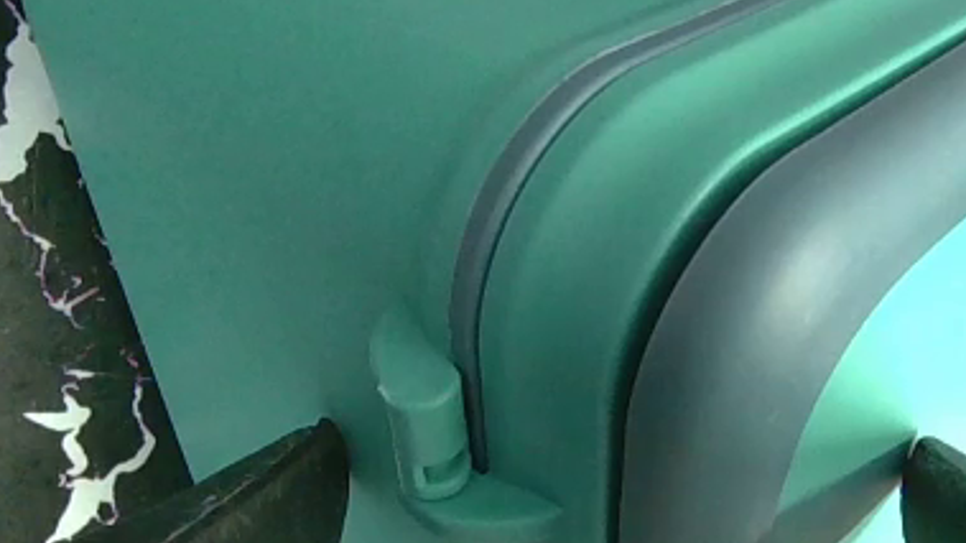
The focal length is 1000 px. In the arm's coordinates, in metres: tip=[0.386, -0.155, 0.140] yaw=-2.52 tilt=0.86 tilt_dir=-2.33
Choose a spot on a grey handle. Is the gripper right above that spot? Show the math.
Grey handle: pixel (852, 286)
Where the gripper would land: (617, 445)
Gap right in the picture: about -0.002 m
Gap up in the picture: about 0.050 m
Picture right, in the arm's axes = (cos(yaw), sin(yaw)) = (cos(-2.52), sin(-2.52)) = (-0.813, -0.582)
Picture up, in the arm's axes = (-sin(yaw), cos(yaw)) = (0.582, -0.813)
Move = gap right * picture right + gap up * picture up = -0.002 * (-0.813, -0.582) + 0.050 * (0.582, -0.813) = (0.031, -0.039) m
Goal = tip + move = (0.386, -0.155) + (0.031, -0.039) = (0.417, -0.194) m
Length of the move = sqrt(0.031^2 + (-0.039)^2) = 0.050 m
Lined up (within 0.02 m)? 0.050 >= 0.02, so no
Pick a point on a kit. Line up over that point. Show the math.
Kit: pixel (472, 82)
Where the gripper would land: (617, 445)
Gap right in the picture: about -0.013 m
Gap up in the picture: about 0.062 m
Picture right, in the arm's axes = (cos(yaw), sin(yaw)) = (cos(-2.52), sin(-2.52)) = (-0.813, -0.582)
Picture up, in the arm's axes = (-sin(yaw), cos(yaw)) = (0.582, -0.813)
Move = gap right * picture right + gap up * picture up = -0.013 * (-0.813, -0.582) + 0.062 * (0.582, -0.813) = (0.047, -0.043) m
Goal = tip + move = (0.386, -0.155) + (0.047, -0.043) = (0.433, -0.198) m
Length of the move = sqrt(0.047^2 + (-0.043)^2) = 0.064 m
Lined up to begin with (within 0.02 m)? 0.064 >= 0.02, so no
